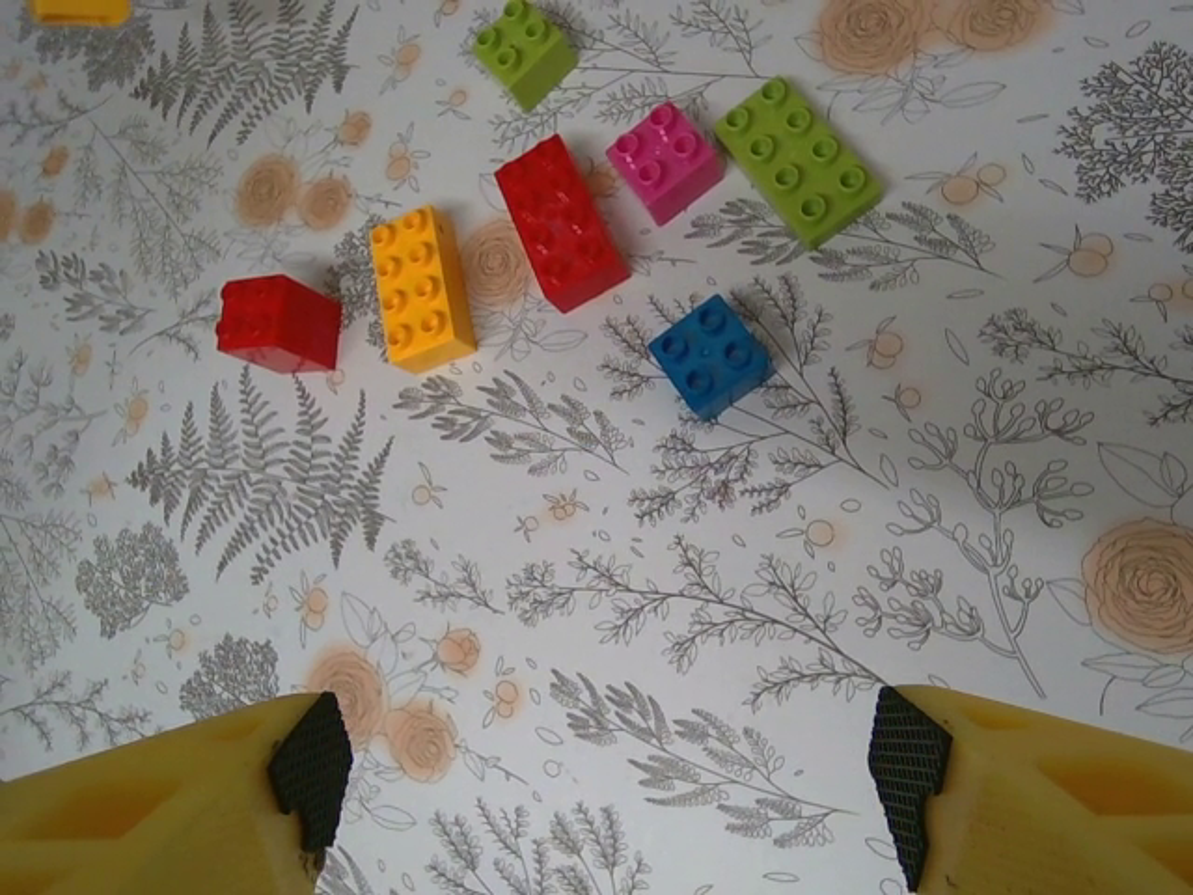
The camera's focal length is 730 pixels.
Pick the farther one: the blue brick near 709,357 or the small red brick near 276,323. the small red brick
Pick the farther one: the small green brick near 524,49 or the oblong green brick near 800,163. the small green brick
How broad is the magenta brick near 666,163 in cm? 3.1 centimeters
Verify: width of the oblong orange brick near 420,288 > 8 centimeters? no
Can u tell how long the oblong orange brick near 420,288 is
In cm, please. 6.7 centimeters
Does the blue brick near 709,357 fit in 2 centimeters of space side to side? no
